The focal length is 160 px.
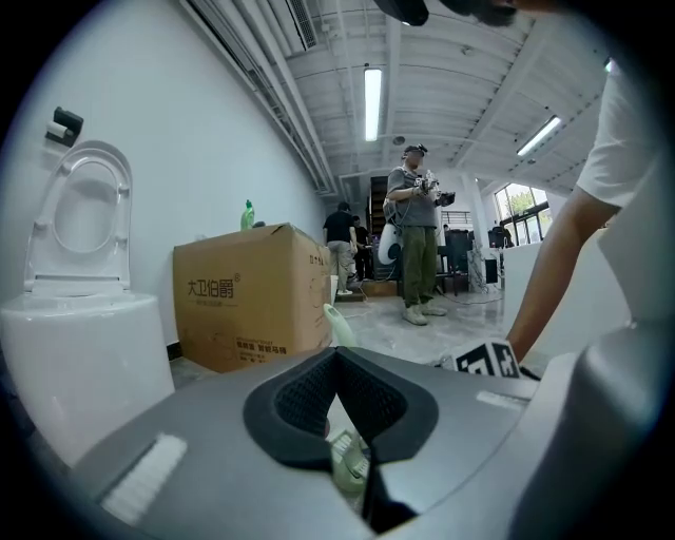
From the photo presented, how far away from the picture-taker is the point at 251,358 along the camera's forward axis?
54.3 cm

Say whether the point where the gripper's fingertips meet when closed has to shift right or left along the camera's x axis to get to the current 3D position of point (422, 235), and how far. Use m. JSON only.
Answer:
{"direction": "right", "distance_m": 0.746}

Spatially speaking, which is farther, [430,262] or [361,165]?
[361,165]

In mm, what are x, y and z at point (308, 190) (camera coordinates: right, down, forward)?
(-593, -1638, 3078)

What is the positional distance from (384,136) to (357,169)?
1143 millimetres

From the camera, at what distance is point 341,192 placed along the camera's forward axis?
154.82 inches

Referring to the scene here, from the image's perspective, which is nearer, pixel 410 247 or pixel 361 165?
pixel 410 247

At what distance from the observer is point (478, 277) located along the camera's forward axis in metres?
2.24

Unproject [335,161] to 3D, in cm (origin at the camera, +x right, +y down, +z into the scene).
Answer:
(-2.6, -228.8, 301.5)

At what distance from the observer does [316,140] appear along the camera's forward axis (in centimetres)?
201.8

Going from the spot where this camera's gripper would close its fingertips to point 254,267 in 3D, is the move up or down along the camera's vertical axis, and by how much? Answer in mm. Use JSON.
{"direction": "up", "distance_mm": 60}

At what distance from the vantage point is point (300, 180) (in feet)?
8.70

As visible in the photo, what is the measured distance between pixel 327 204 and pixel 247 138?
3.42m

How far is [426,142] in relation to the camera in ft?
7.66

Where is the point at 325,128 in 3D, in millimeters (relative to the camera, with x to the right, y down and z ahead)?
(-194, -2326, 2112)

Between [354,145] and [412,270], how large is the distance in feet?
8.67

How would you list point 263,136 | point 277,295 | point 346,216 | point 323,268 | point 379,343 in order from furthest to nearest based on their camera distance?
point 346,216
point 263,136
point 379,343
point 323,268
point 277,295

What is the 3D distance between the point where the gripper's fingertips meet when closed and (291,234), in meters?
0.50

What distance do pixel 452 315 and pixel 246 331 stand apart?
1.65 metres

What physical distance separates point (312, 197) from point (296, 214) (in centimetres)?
109.9

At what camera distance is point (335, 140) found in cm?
241.6

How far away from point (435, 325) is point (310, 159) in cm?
310.4

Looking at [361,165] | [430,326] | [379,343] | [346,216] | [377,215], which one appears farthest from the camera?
[377,215]

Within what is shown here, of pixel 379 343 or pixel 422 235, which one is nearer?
pixel 379 343

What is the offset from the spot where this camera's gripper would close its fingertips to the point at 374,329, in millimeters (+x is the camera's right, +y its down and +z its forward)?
(298, 437, 1117)

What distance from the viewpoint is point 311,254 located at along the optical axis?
68.1cm

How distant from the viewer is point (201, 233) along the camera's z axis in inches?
34.36
